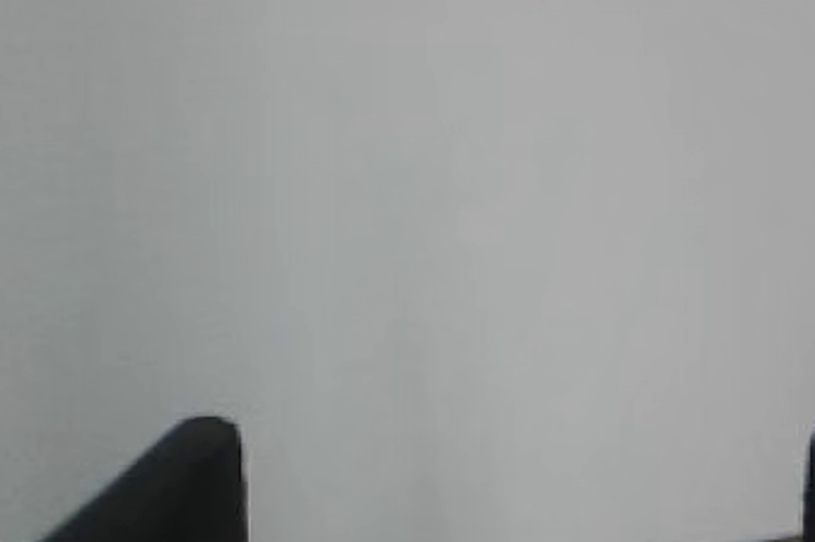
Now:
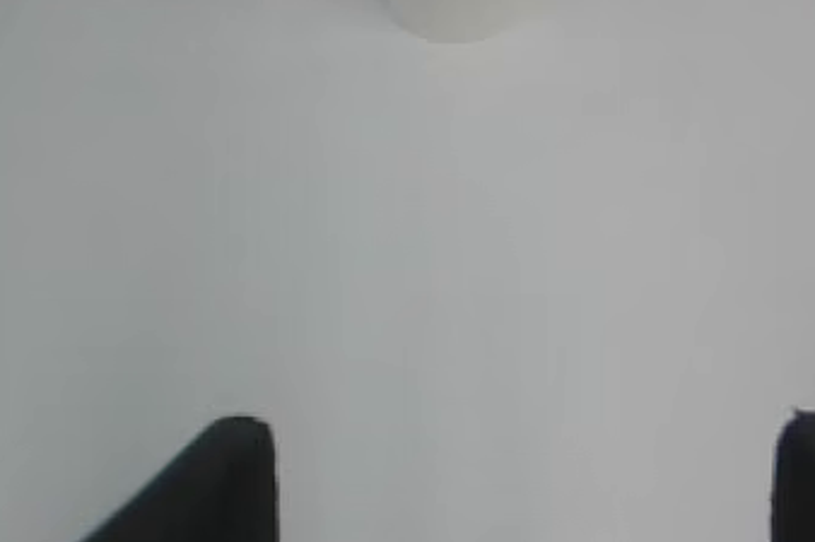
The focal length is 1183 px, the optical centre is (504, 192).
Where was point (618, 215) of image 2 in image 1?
[535, 68]
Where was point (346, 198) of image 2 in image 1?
[250, 86]
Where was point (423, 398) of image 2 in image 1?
[359, 286]
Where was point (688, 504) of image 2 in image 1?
[635, 355]
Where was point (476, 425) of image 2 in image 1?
[416, 305]
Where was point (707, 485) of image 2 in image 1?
[652, 333]
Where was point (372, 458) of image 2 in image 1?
[316, 354]
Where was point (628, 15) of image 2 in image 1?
out of view
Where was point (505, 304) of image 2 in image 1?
[430, 177]
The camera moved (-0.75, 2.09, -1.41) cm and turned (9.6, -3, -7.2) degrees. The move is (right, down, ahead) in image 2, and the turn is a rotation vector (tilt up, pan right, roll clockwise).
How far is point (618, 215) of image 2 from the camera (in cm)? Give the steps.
Match in image 1: (535, 68)
Lens distortion: small
Without the rotation = (535, 68) rotated by (-9.6, 3, 7.2) degrees = (600, 275)
Shift in y = 275 - 215 = 60 px
Pixels from centre = 275 - 192 = 83 px
Depth = (focal length · move down - pixels from centre · move ahead) / shift = (1183 · 2.09 - 83 · (-1.41)) / 60 = (2472.47 - (-117.03)) / 60 = 2589.5 / 60 = 43.2 cm
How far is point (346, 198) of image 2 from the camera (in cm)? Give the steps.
Match in image 1: (250, 86)
Lens distortion: small
Without the rotation = (250, 86) rotated by (-9.6, 3, 7.2) degrees = (317, 257)
Shift in y = 257 - 198 = 59 px
Pixels from centre = 257 - 192 = 65 px
Depth = (focal length · move down - pixels from centre · move ahead) / shift = (1183 · 2.09 - 65 · (-1.41)) / 59 = (2472.47 - (-91.65)) / 59 = 2564.12 / 59 = 43.5 cm
